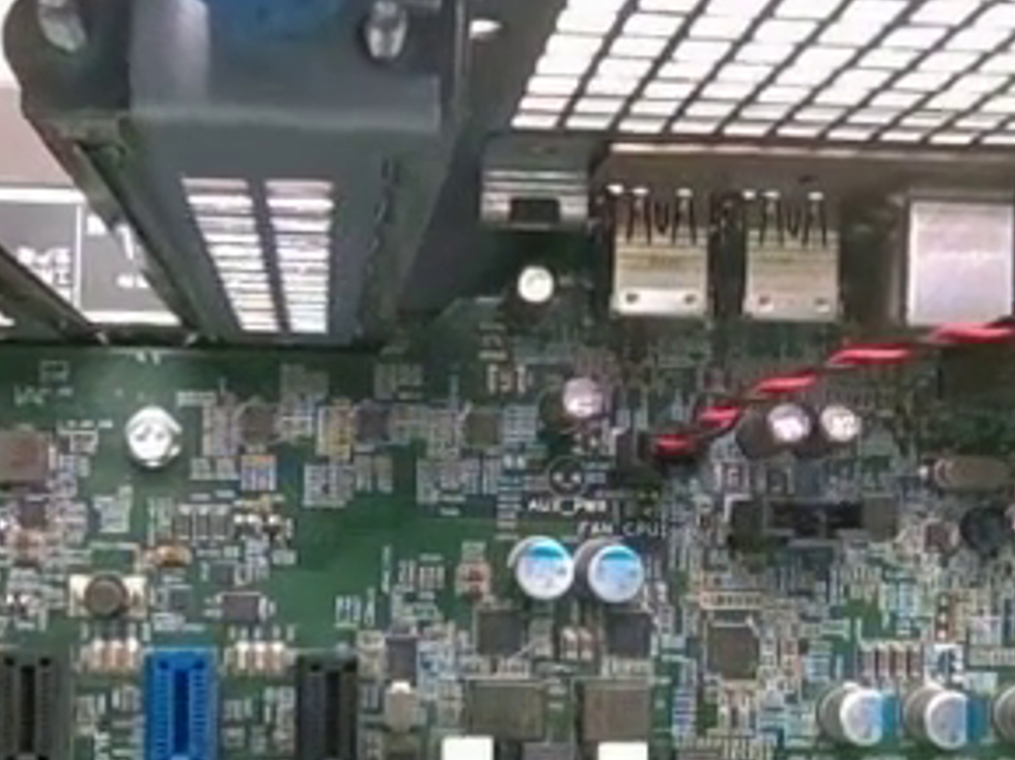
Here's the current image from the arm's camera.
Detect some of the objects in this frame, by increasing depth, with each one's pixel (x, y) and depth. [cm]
silver cylindrical capacitor: [852, 716], 19.4 cm
silver cylindrical capacitor: [936, 716], 19.4 cm

